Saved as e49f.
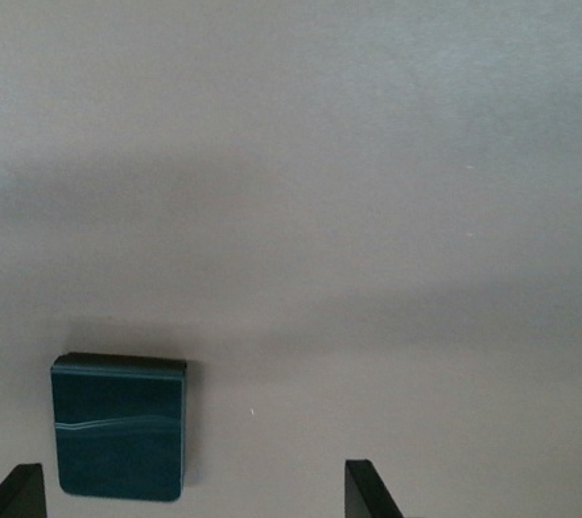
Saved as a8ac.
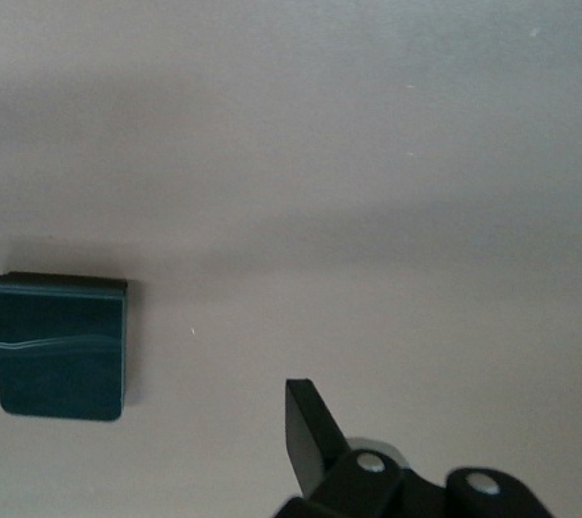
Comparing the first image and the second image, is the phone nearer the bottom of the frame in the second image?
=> no
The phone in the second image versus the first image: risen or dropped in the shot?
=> risen
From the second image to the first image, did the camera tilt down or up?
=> up
